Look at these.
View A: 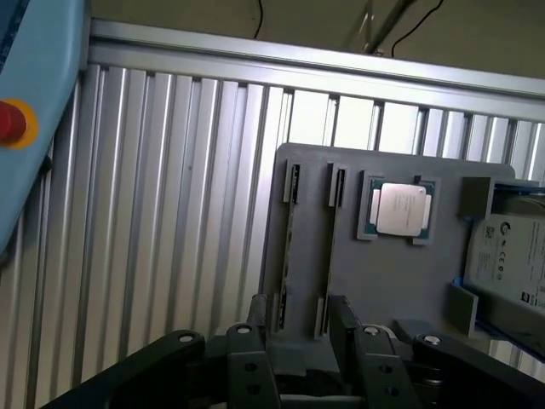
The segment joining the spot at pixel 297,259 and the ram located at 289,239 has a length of 20 mm.
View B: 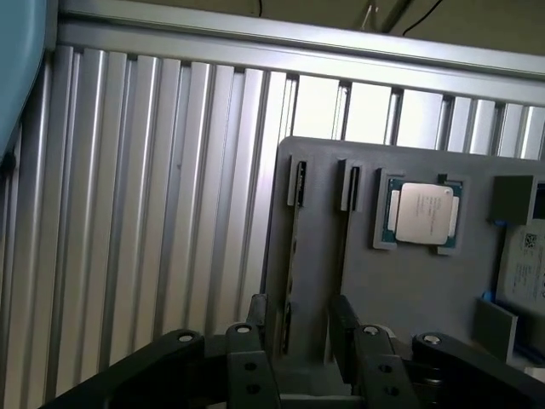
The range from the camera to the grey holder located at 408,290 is 252 mm.
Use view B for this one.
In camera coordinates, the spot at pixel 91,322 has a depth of 259 mm.
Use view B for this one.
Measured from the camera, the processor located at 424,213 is 235 mm away.
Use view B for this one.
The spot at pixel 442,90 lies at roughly 251 mm from the camera.
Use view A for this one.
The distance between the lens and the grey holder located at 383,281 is 292 mm.
